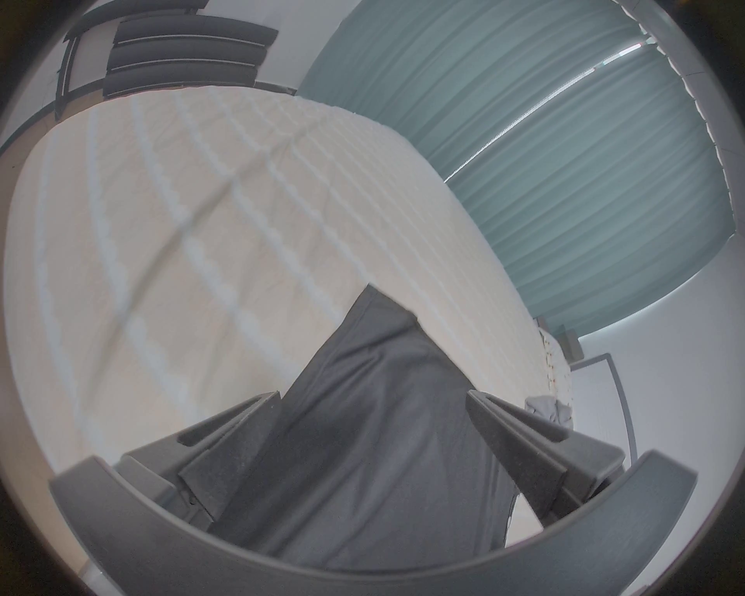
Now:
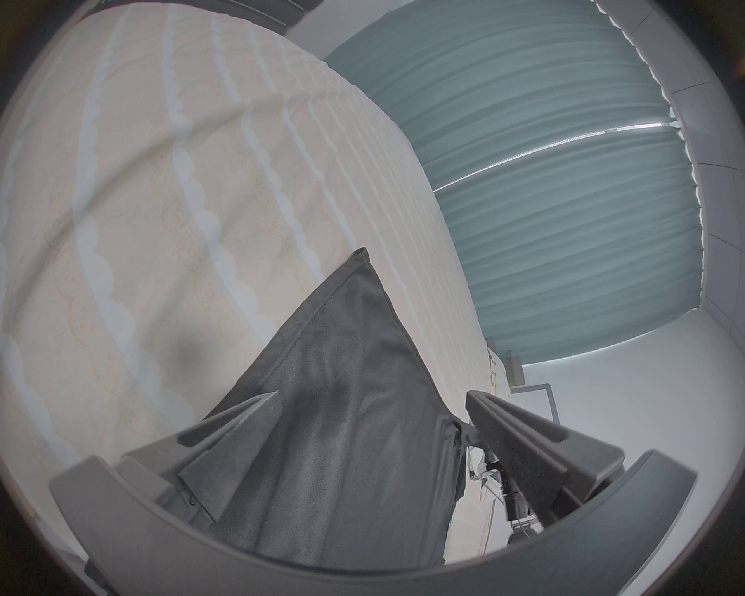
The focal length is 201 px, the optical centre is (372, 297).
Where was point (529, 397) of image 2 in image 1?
[589, 372]
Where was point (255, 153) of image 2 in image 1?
[252, 217]
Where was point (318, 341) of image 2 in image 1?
[340, 369]
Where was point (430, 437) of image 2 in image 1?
[475, 438]
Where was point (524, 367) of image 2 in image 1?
[580, 339]
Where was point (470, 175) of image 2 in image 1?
[478, 154]
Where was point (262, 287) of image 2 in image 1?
[283, 334]
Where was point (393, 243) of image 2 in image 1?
[406, 253]
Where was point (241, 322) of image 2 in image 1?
[271, 367]
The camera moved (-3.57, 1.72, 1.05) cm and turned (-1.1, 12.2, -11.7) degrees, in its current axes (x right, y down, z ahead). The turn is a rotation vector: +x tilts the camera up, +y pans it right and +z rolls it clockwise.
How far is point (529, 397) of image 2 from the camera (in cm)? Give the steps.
Match in image 1: (589, 372)
Lens distortion: too large to triangulate
Depth by eye ≈ 119.8 cm
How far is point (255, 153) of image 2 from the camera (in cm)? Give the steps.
Match in image 1: (252, 217)
Lens distortion: too large to triangulate
Depth by eye ≈ 14.8 cm
